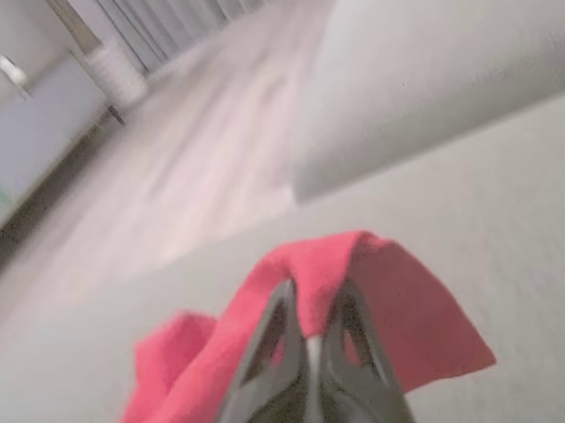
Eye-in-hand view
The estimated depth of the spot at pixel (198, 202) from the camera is 176.5 cm.
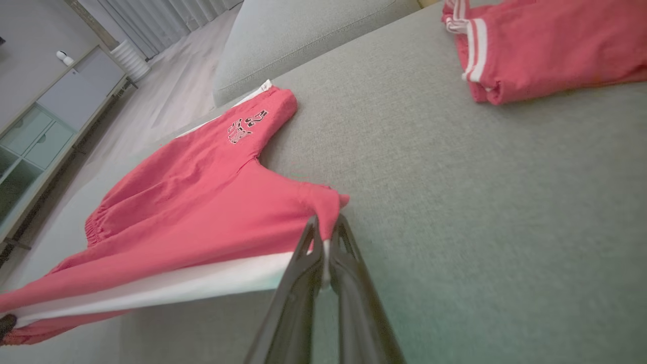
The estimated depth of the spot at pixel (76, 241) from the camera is 38.8 cm.
